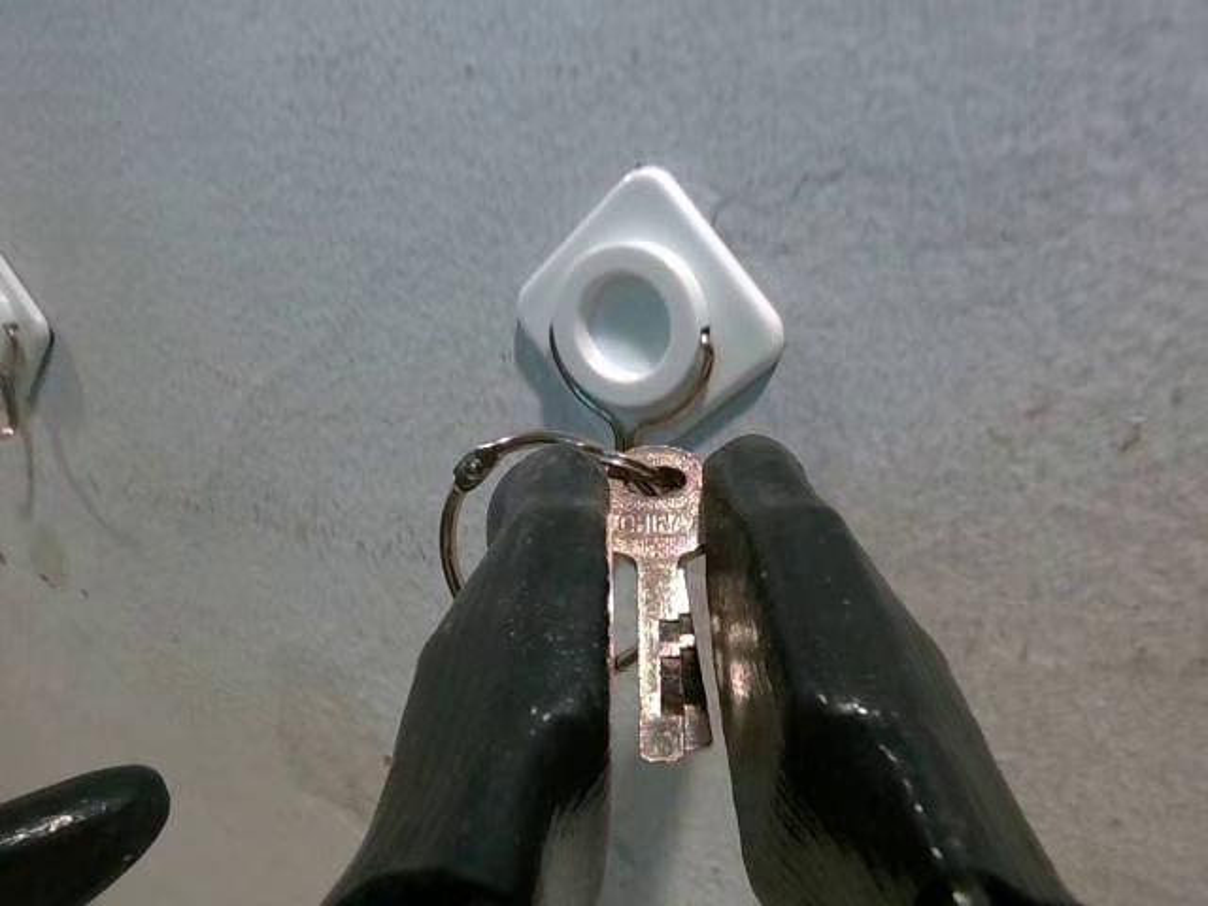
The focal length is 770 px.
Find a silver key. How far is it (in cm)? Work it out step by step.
Position in the image: (652, 529)
Edges: (653, 447), (665, 760)
Size in the image = sqrt((665 - 653)**2 + (760 - 447)**2) = 313 px
True size ~ 4.5 cm
Distance = focal length * true size / size in the image = 770 * 4.5 / 313 = 11.1 cm
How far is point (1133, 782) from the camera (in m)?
0.121
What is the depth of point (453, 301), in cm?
17.0
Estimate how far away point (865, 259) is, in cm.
12.4
